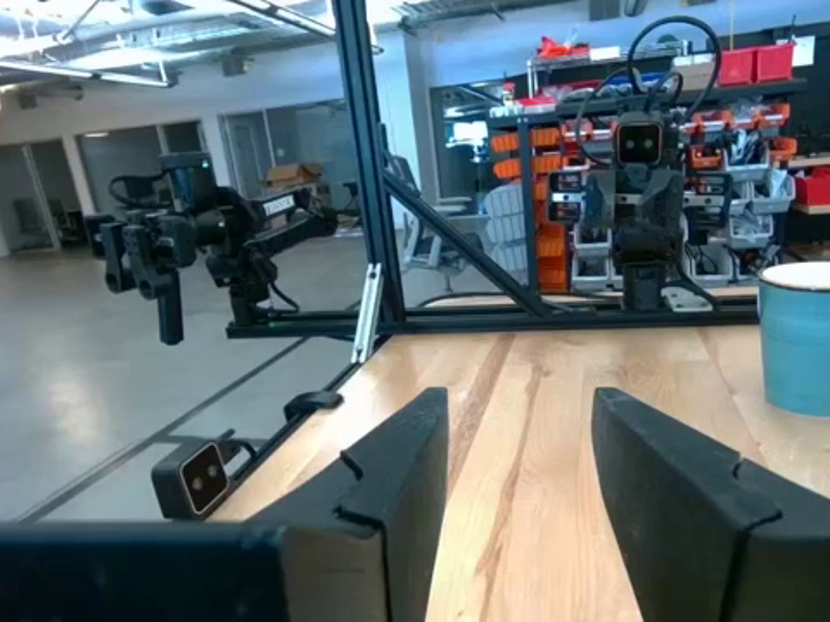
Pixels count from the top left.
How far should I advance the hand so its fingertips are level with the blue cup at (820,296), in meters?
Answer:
0.321 meters in the pointing direction.
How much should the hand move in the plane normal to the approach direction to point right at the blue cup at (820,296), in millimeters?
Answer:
The gripper should go 271 millimeters right and 85 millimeters down.
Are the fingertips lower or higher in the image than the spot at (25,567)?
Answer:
The fingertips are higher in the image.
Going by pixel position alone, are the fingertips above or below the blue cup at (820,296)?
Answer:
In the picture, the fingertips are below the blue cup at (820,296).
